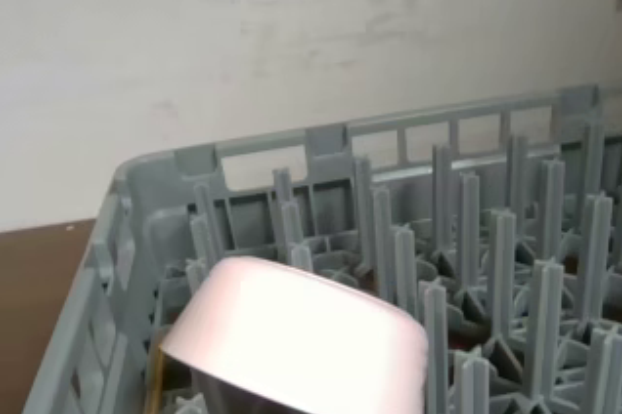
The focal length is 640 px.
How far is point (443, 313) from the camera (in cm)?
28.9
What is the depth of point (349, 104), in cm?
60.1
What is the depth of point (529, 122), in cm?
49.5
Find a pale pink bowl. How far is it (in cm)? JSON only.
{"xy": [288, 334], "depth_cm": 23.6}
